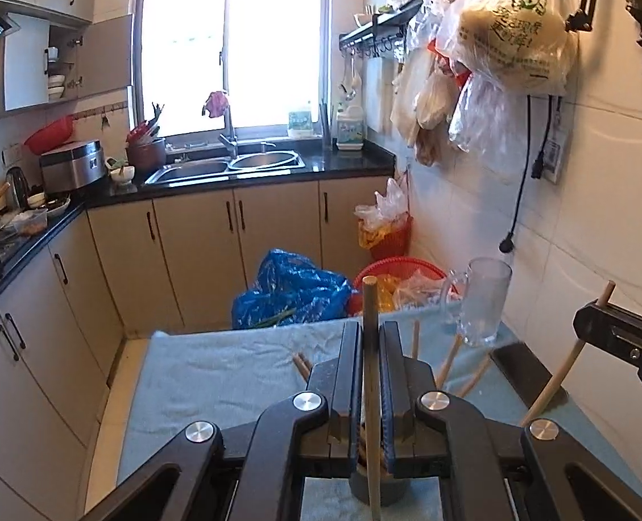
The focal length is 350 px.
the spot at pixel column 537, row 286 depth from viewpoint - 69 cm
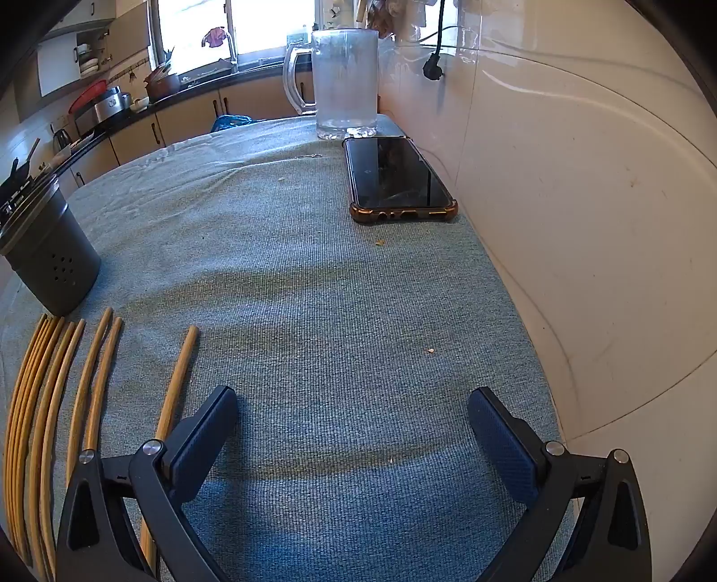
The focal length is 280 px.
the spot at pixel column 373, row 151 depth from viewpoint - 26 cm
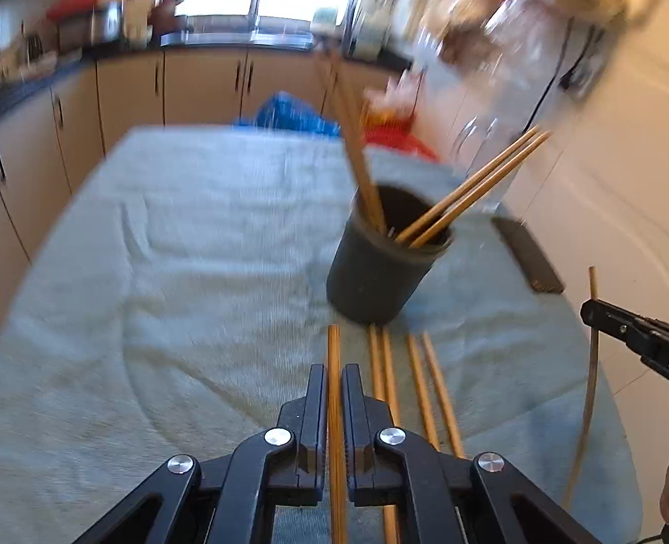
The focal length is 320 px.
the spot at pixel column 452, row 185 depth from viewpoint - 54 cm
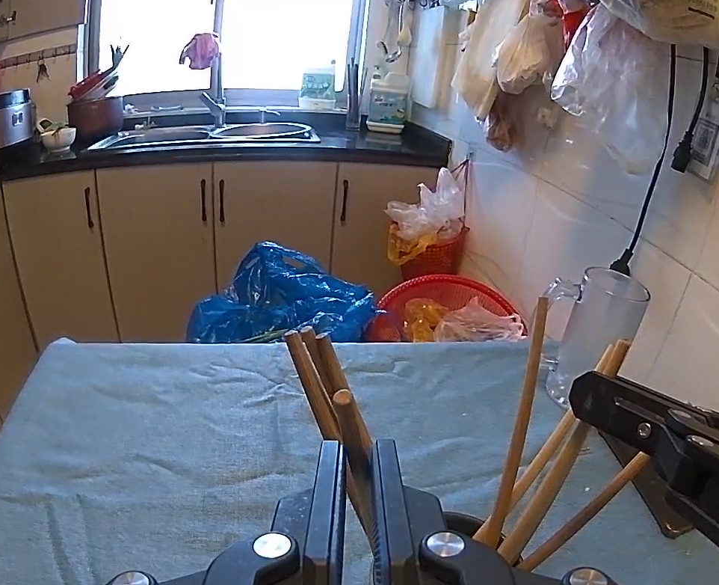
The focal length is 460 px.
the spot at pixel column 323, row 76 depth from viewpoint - 173 cm
